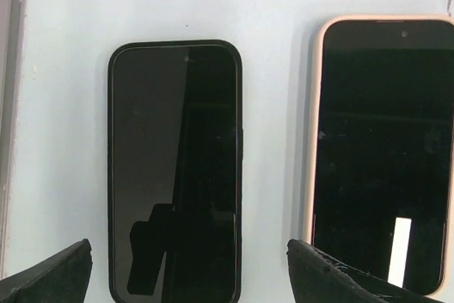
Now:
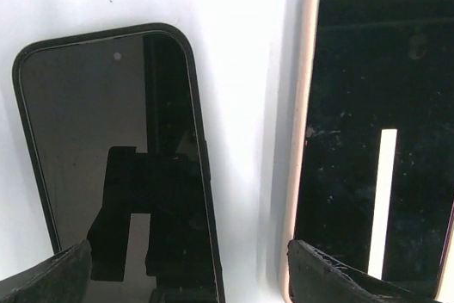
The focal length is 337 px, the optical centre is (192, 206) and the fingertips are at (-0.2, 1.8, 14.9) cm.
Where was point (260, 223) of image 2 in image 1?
[282, 205]
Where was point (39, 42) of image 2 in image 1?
[131, 43]
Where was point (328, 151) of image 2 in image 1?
[337, 150]
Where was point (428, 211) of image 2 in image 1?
[425, 201]
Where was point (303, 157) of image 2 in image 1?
[317, 155]
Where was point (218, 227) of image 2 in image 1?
[244, 205]
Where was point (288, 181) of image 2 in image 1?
[305, 173]
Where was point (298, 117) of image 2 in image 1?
[312, 124]
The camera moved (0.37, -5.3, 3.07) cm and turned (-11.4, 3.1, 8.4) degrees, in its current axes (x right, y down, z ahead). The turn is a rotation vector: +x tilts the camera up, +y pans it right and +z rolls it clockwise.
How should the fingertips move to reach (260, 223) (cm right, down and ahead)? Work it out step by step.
Match in image 1: (282, 205)
Lens distortion: small
Without the rotation = (282, 205) rotated by (11.4, -3.1, -8.4) degrees = (259, 126)
Shift in y = 126 - 223 = -97 px
Pixels from centre = 126 - 206 = -80 px
Depth = (focal length * move down - pixels from centre * move ahead) / shift = (337 * (-5.3) - (-80) * 3.07) / (-97) = (-1786.1 - (-245.6)) / (-97) = -1540.5 / (-97) = 15.9 cm
Right of the camera = (x - centre x) * depth / focal length = (260 - 192) * 15.9 / 337 = 3.2 cm
Down from the camera = (y - centre y) * depth / focal length = (223 - 206) * 15.9 / 337 = 0.8 cm
From the fingertips = (right, down, depth) - fingertips = (3.2, 0.8, 15.9) - (-0.2, 1.8, 14.9) = (3.4, -1.0, 1.0) cm
Between the fingers? maybe
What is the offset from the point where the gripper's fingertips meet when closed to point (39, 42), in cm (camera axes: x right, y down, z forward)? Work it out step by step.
Match in image 1: (131, 43)
Lens distortion: small
Without the rotation = (131, 43) rotated by (11.4, -3.1, -8.4) degrees = (71, -39)
Shift in y = -39 - 42 = -81 px
Pixels from centre = -39 - 206 = -245 px
Depth = (focal length * move down - pixels from centre * move ahead) / shift = (337 * (-5.3) - (-245) * 3.07) / (-81) = (-1786.1 - (-752.15)) / (-81) = -1033.95 / (-81) = 12.8 cm
Right of the camera = (x - centre x) * depth / focal length = (39 - 192) * 12.8 / 337 = -5.8 cm
Down from the camera = (y - centre y) * depth / focal length = (42 - 206) * 12.8 / 337 = -6.2 cm
From the fingertips = (right, down, depth) - fingertips = (-5.8, -6.2, 12.8) - (-0.2, 1.8, 14.9) = (-5.6, -8.0, -2.1) cm
Between the fingers? no
